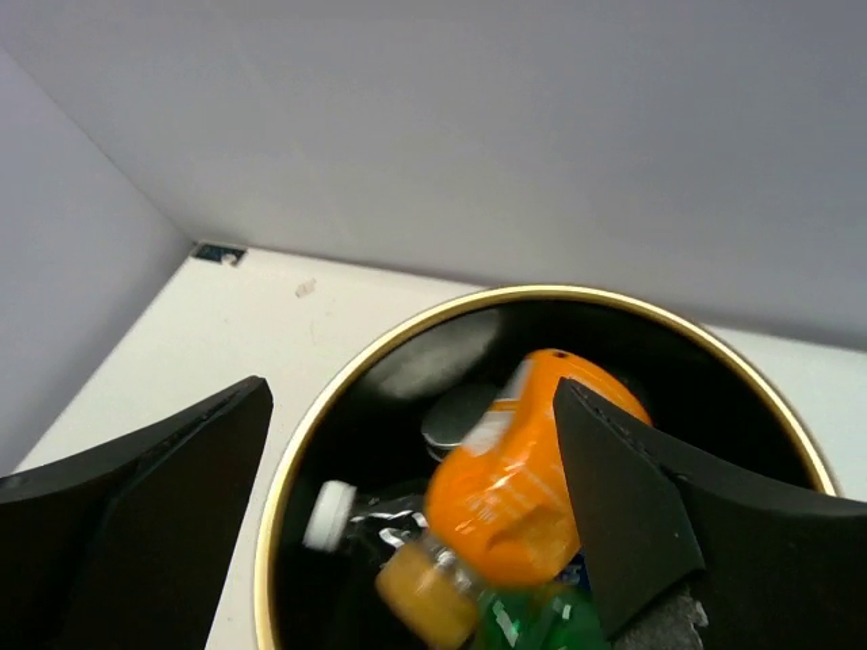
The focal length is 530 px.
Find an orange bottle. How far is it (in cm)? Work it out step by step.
Location: (497, 511)
Edge pixels: (450, 454), (575, 554)
Size in the image = sqrt((575 - 450)^2 + (554 - 454)^2) = 160 px
Actual size ≈ 5.8 cm
Depth = focal length * actual size / size in the image = 530 * 5.8 / 160 = 19.2 cm
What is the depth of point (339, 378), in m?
0.269
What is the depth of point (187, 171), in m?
0.713
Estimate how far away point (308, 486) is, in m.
0.252
